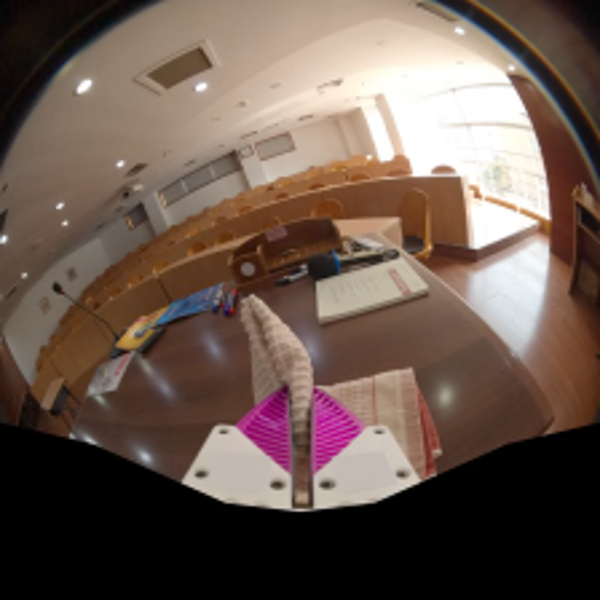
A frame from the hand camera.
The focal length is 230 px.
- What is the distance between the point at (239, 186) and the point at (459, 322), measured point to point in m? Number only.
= 7.4
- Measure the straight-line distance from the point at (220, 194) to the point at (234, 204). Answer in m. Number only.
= 2.2
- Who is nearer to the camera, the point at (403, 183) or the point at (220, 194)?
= point at (403, 183)
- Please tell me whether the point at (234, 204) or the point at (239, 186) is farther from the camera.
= point at (239, 186)
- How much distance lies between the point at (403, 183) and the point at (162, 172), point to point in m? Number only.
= 4.8
